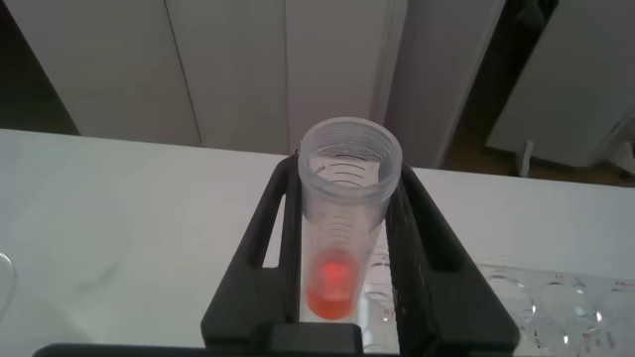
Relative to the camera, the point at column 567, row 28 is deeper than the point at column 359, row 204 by 97cm.
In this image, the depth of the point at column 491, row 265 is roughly 29cm.
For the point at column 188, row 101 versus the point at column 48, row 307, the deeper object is the point at column 188, row 101.
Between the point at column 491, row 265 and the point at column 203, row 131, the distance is 129cm.
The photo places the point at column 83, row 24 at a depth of 96cm.
